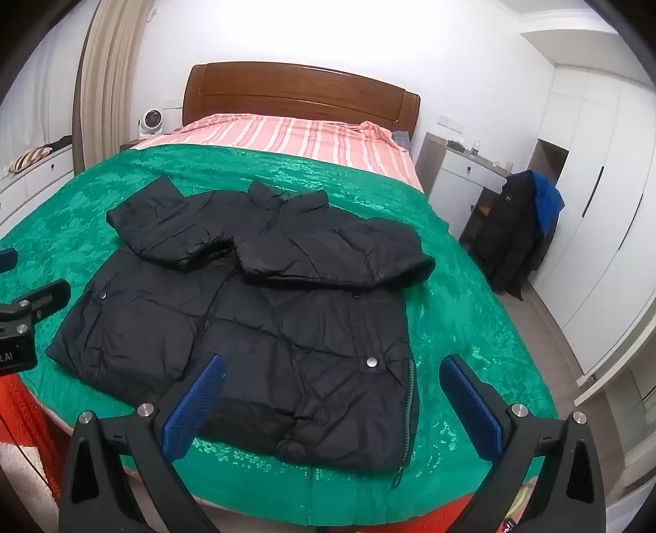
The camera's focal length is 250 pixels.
The range from the camera to the surface at x=364, y=474 is 8 inches.
The range from the camera to the surface at x=474, y=339 is 15 inches.
The range from the camera to the surface at x=489, y=294 is 20 inches.
The range from the camera to the surface at x=384, y=299 is 14 inches.
